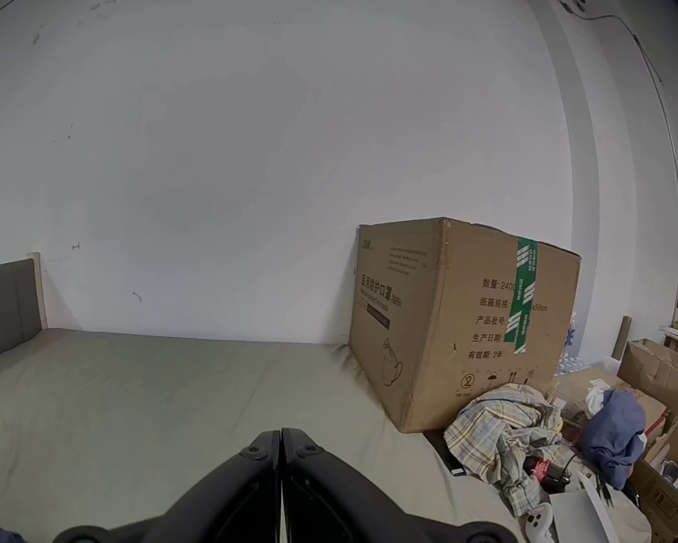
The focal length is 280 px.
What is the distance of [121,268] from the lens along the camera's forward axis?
0.938 m

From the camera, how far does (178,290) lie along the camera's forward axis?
1006 mm

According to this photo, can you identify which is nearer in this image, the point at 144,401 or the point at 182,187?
the point at 144,401

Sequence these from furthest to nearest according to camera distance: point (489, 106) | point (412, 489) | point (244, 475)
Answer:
point (489, 106), point (412, 489), point (244, 475)

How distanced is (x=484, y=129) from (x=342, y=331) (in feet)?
3.959

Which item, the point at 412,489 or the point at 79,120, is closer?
the point at 412,489

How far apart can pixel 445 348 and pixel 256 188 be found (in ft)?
2.830

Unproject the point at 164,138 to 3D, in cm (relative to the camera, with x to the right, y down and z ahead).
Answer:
(-67.3, -57.6, 92.4)

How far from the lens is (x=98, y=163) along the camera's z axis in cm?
85.7

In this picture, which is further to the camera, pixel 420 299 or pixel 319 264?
pixel 319 264

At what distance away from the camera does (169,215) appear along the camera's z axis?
0.968 m

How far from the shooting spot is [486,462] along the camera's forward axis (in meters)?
0.447

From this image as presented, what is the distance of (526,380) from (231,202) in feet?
3.794

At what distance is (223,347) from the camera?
0.964 metres

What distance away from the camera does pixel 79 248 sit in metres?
0.875

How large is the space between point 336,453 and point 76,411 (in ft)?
2.093

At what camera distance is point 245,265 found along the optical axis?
41.65 inches

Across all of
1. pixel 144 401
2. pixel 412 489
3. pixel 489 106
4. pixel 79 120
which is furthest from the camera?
pixel 489 106

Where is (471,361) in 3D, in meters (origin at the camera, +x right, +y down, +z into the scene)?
(0.316, 0.197, 0.597)

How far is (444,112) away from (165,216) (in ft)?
4.283

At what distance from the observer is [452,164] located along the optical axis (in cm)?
118.9

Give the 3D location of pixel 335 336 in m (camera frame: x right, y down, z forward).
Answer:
(-0.013, 0.275, 1.171)

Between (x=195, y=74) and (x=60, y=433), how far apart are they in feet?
4.420
